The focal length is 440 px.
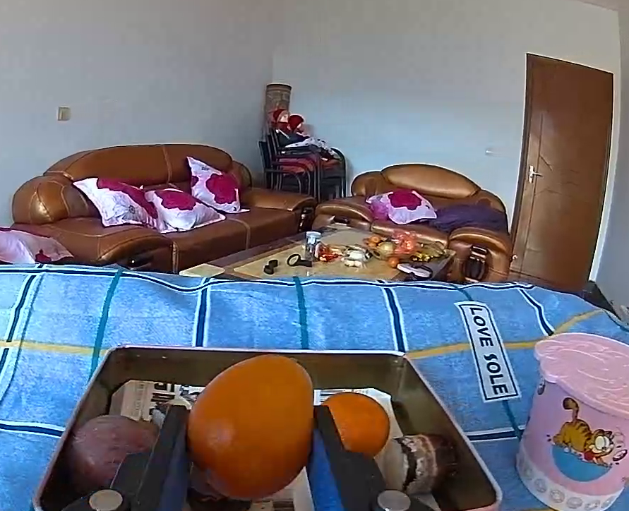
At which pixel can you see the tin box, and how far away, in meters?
(452, 427), 0.211 meters

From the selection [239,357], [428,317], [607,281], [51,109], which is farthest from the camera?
[607,281]

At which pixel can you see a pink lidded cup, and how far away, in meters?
(593, 434), 0.186 meters

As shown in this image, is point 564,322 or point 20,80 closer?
point 564,322

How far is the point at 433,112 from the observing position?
3.909m

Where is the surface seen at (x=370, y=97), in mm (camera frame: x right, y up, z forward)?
(587, 1563, 4102)

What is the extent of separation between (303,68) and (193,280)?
14.406ft

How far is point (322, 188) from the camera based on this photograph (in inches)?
155.39

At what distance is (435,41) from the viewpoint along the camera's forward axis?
376.7 centimetres

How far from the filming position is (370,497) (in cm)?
8.0

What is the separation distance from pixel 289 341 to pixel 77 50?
2.840 meters

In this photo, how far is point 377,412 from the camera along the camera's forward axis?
0.780ft

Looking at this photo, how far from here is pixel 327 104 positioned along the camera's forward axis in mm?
4263

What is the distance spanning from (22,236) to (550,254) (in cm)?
413.6

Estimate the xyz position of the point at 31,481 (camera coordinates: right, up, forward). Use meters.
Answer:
(-0.152, -0.122, 0.176)

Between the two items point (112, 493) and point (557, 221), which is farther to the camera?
point (557, 221)

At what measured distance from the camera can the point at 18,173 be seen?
2.096 meters

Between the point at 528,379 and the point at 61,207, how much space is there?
2336 millimetres

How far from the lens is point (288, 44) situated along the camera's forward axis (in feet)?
14.070
